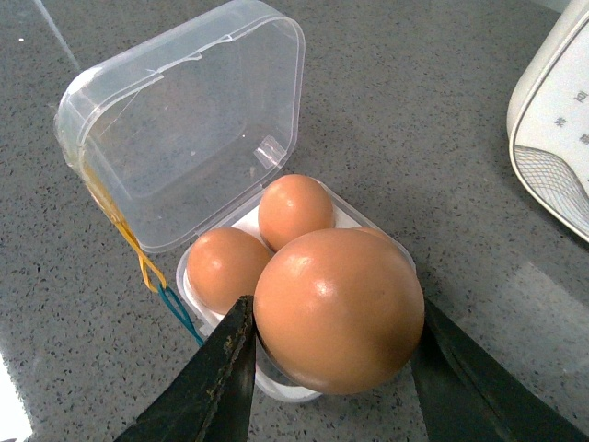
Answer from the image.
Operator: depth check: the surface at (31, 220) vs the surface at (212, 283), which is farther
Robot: the surface at (31, 220)
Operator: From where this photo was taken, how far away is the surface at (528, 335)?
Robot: 21 cm
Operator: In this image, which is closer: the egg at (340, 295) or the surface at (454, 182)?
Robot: the egg at (340, 295)
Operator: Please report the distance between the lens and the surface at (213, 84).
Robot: 16 cm
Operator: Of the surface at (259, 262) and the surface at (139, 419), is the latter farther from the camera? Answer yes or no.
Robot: no
